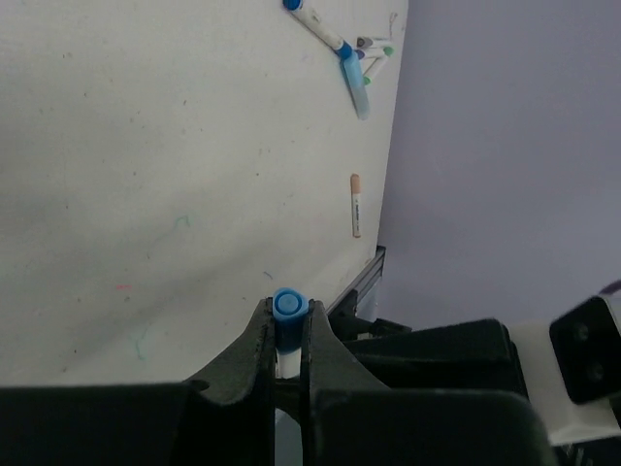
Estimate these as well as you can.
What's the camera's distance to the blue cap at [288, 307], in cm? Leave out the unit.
12.4
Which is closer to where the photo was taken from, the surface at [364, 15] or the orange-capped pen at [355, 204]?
surface at [364, 15]
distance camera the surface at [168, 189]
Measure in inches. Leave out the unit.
10.0
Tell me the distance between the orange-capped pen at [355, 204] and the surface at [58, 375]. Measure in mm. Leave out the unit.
470
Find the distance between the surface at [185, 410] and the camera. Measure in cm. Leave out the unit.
3.2
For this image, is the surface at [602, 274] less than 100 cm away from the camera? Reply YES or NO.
YES
